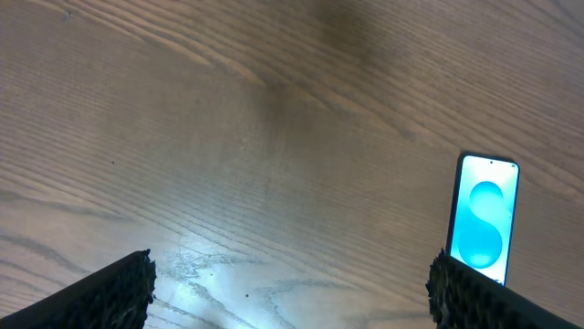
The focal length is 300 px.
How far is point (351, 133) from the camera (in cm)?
33.6
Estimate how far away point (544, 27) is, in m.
0.369
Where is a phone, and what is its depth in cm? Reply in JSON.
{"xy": [487, 174], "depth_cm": 34.5}
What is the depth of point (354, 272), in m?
0.333
